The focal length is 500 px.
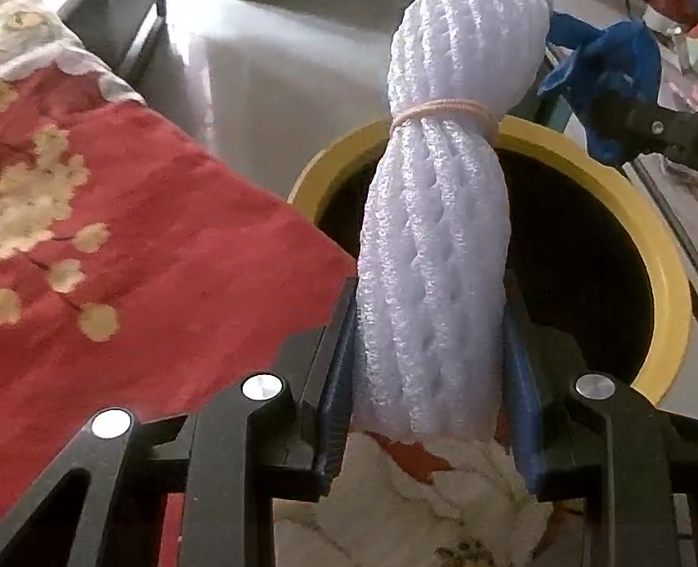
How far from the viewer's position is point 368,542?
14.6 centimetres

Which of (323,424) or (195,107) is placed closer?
(323,424)

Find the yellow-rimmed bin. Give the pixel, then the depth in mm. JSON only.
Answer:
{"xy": [664, 276], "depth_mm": 299}

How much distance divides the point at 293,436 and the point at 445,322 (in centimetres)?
3.9

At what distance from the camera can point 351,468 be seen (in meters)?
0.157

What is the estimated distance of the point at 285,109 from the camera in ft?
3.834

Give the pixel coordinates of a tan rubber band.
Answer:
(440, 105)

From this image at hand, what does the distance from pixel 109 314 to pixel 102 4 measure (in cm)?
87.6

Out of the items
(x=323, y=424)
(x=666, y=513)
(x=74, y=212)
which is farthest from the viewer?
(x=74, y=212)

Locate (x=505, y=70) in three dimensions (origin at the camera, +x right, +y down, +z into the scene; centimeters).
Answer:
(4.2, -5.7, 12.3)

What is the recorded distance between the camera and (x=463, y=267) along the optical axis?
10.4 centimetres

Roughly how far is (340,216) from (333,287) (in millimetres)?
150

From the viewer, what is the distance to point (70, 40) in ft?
0.956

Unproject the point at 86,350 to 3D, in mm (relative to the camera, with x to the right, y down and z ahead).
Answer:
(-101, 30, 174)

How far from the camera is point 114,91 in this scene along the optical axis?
26.4 cm

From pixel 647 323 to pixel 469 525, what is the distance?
0.229m

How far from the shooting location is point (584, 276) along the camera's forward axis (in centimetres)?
37.8

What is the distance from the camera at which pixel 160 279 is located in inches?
7.67

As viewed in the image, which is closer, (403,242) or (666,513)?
(666,513)
